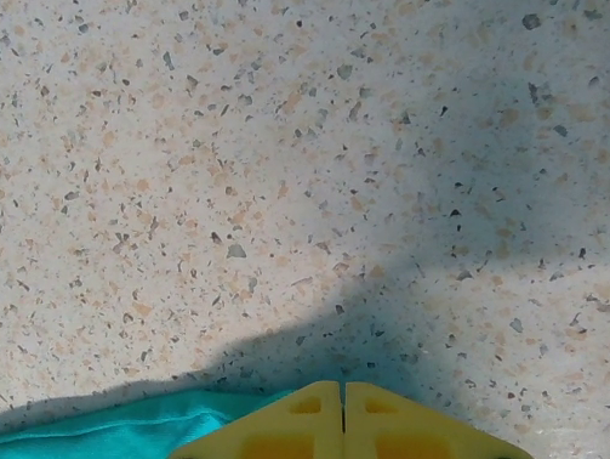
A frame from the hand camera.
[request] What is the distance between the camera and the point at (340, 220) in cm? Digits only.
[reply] 12.0
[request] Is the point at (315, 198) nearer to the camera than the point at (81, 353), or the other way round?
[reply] point at (315, 198)
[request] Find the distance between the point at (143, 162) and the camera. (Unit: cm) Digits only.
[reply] 13.5
